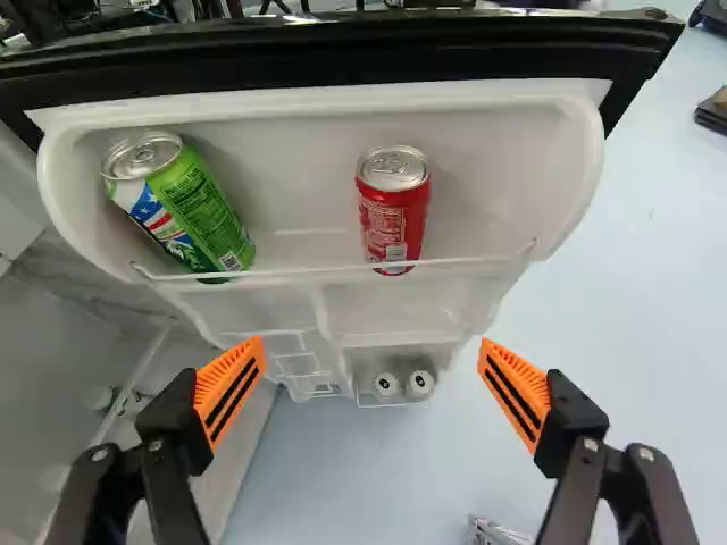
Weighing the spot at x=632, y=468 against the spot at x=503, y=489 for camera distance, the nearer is the spot at x=632, y=468.
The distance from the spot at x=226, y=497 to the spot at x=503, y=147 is 86.6 centimetres.
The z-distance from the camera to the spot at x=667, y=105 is 172.5 centimetres.
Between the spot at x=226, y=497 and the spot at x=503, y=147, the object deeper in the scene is the spot at x=226, y=497.
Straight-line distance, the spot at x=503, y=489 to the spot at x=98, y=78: 94.1 centimetres.
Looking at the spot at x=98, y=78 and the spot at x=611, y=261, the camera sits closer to the spot at x=98, y=78.
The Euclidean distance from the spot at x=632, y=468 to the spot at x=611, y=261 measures 128.4 centimetres.
